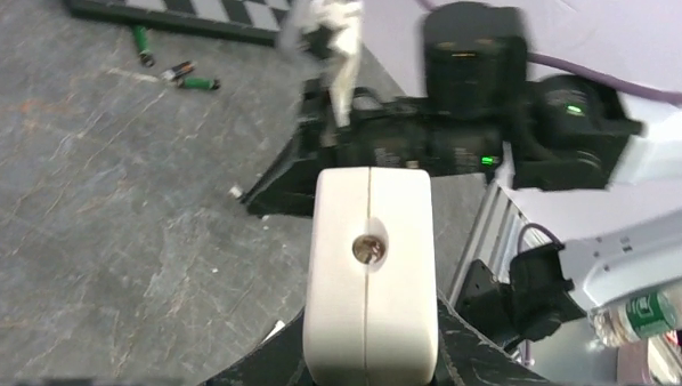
range to the white remote located at (x=370, y=252):
78 millimeters
depth of the point at (x=492, y=103):
317 millimeters
the point at (x=35, y=298) observed depth:
324 millimeters
